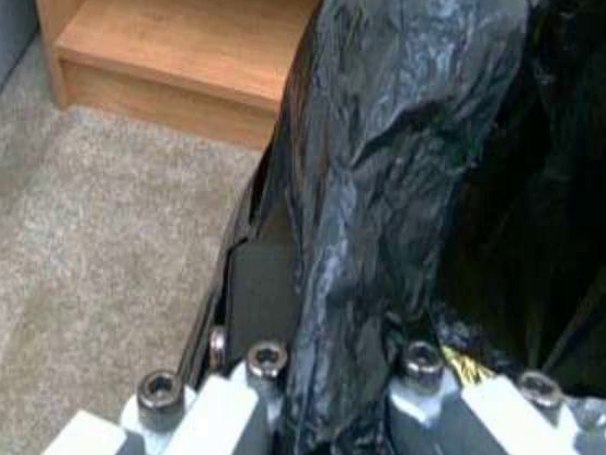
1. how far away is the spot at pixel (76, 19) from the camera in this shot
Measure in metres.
Around 0.606 m.
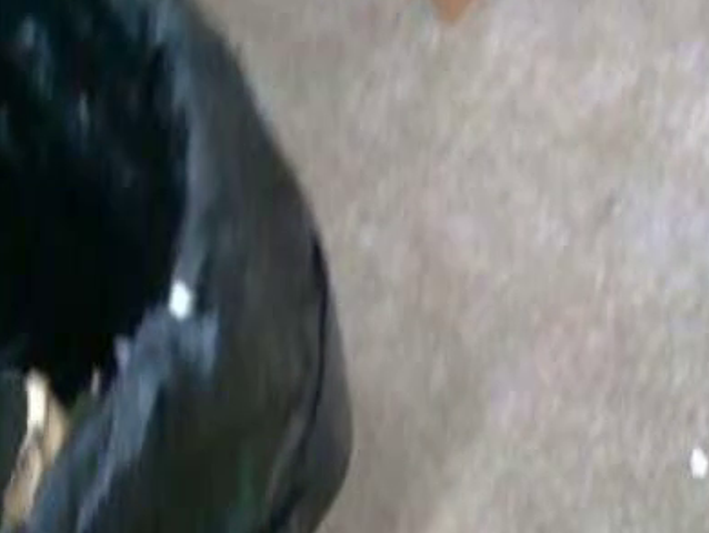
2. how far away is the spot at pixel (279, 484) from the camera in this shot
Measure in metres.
Around 0.321 m.
